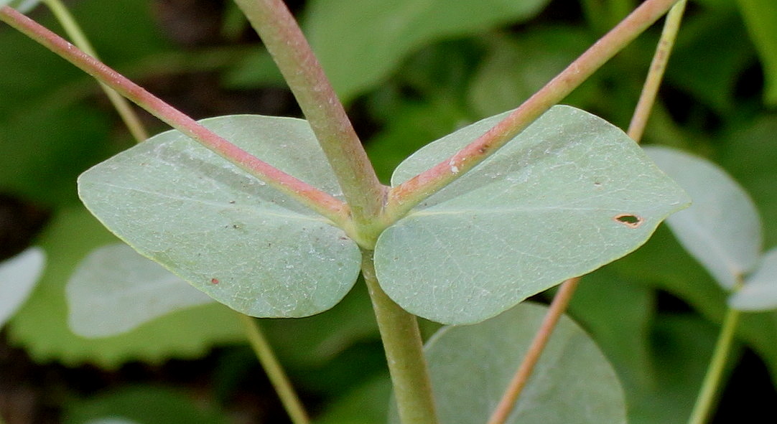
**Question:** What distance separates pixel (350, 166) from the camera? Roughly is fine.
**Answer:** about 129 mm

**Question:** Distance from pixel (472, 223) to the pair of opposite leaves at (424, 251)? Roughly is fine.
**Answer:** about 7 mm

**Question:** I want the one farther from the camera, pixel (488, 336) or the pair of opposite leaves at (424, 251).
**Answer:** pixel (488, 336)

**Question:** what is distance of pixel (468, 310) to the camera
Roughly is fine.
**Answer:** about 132 mm

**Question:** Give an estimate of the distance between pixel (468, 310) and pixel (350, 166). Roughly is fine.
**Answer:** about 21 mm

